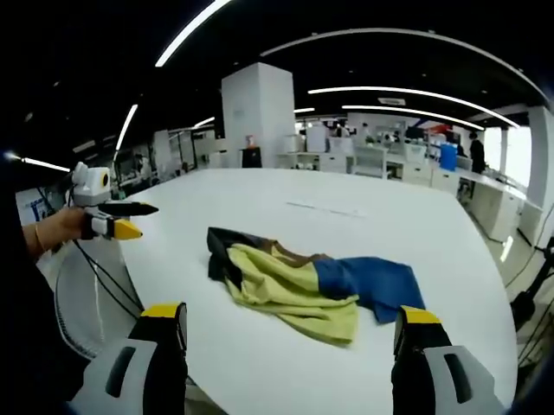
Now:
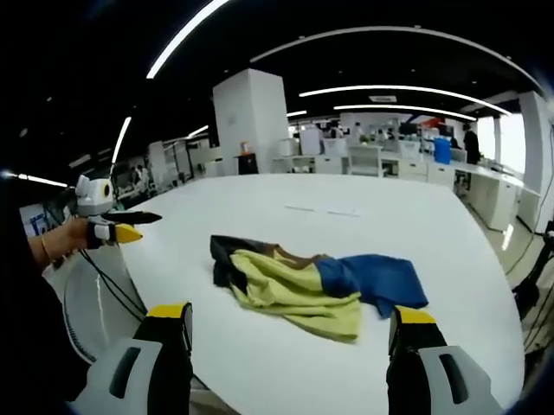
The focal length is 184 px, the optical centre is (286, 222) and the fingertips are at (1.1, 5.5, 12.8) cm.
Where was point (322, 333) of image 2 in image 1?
[315, 335]
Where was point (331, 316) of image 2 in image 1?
[325, 319]
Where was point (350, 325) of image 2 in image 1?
[344, 329]
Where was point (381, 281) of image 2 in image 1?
[379, 285]
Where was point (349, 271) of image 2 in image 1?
[348, 272]
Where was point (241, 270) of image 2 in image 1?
[237, 265]
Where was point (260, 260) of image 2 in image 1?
[258, 256]
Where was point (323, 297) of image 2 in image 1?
[319, 298]
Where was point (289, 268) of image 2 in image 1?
[286, 266]
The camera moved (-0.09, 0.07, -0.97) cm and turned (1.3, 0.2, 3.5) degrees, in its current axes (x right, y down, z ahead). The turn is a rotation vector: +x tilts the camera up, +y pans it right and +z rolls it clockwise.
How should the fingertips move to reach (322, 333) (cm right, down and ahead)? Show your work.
Match in image 1: (315, 335)
Lens distortion: too large to triangulate
Depth ≈ 22.2 cm
Right of the camera ≈ 5.0 cm
Down from the camera ≈ 15.7 cm
Offset = (right, down, depth) - fingertips = (5.0, 15.7, 22.2) - (1.1, 5.5, 12.8) = (3.9, 10.2, 9.4) cm
Would closing now pinch that exact spot? no
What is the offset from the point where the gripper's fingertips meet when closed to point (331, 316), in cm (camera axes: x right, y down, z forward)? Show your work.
Match in image 1: (325, 319)
Lens distortion: too large to triangulate
Depth ≈ 24.5 cm
Right of the camera ≈ 6.7 cm
Down from the camera ≈ 14.3 cm
Offset = (right, down, depth) - fingertips = (6.7, 14.3, 24.5) - (1.1, 5.5, 12.8) = (5.6, 8.8, 11.7) cm
Would closing now pinch that exact spot? no
